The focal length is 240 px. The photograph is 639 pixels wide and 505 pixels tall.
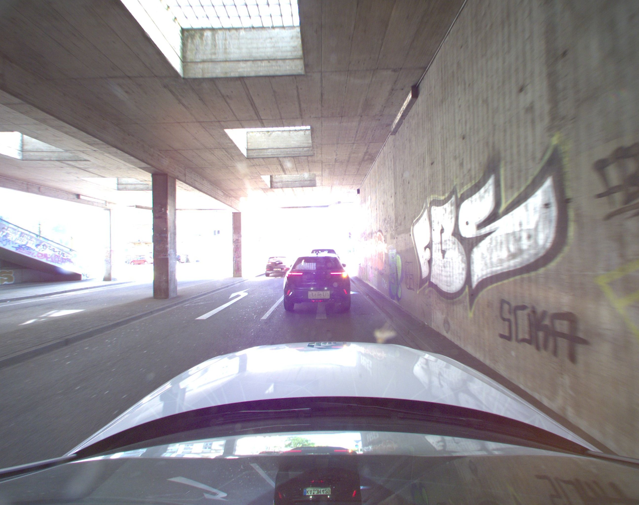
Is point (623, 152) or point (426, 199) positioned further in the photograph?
point (426, 199)

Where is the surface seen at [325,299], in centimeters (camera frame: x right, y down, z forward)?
(4, 118, 584)

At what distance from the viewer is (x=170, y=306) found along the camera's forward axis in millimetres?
6883

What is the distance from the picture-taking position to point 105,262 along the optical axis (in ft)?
48.7

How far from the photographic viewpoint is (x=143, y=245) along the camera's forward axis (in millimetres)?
46823

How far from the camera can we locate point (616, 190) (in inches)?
65.7

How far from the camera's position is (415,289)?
5364mm

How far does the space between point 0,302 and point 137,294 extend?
4748mm

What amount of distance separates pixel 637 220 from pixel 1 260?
2184 centimetres

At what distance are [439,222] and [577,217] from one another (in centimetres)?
231

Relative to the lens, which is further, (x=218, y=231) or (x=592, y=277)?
(x=218, y=231)

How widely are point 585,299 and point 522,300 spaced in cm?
59

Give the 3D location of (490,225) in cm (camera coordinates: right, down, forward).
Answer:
(203, -31, 292)

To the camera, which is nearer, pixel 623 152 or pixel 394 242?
pixel 623 152

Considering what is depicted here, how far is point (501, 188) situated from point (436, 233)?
161cm

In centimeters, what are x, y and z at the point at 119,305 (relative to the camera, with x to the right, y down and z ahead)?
(-585, 154, 685)

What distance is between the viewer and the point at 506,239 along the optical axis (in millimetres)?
2676

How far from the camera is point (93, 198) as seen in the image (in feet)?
44.5

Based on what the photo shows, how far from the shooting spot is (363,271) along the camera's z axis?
12288mm

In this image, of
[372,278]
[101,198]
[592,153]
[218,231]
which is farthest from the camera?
[218,231]

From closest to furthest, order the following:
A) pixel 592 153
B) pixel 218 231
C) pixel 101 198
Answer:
1. pixel 592 153
2. pixel 101 198
3. pixel 218 231

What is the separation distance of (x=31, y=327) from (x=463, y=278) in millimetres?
8053

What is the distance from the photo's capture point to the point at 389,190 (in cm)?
715
